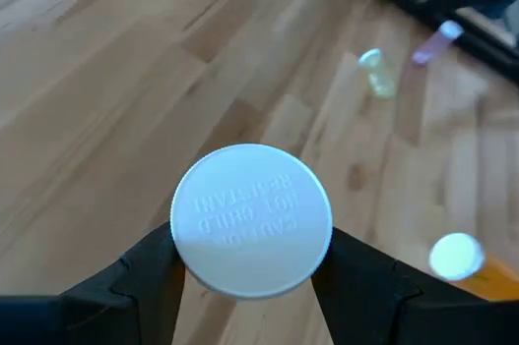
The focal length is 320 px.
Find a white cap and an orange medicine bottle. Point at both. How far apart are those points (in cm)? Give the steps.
White cap: pixel (252, 214), depth ≈ 8.9 cm
Orange medicine bottle: pixel (462, 264), depth ≈ 28.6 cm
Difference in the image plane ≈ 22.0 cm
Depth difference = 28.6 - 8.9 = 19.7 cm
Straight-line distance = √(difference in the image plane² + depth difference²) = √(22.0² + 19.7²) = 29.5 cm
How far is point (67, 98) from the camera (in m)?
0.27
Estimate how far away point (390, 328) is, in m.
0.06
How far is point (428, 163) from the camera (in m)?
0.38
